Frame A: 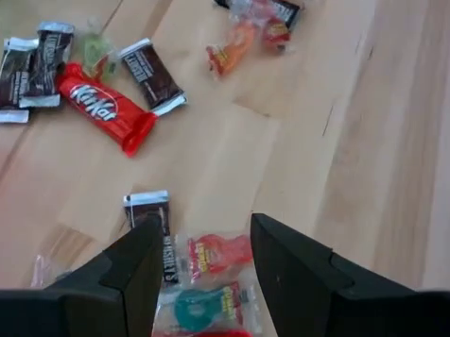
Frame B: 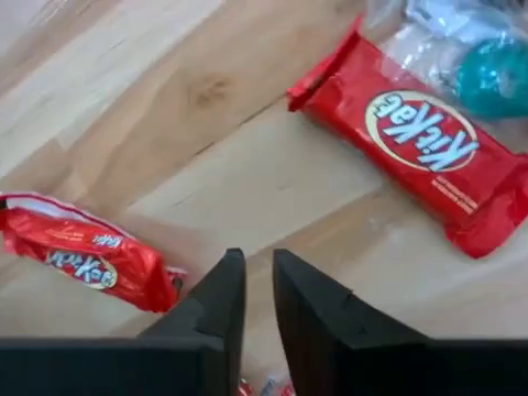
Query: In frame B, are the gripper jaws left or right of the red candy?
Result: Left
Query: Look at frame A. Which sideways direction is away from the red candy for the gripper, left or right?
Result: Right
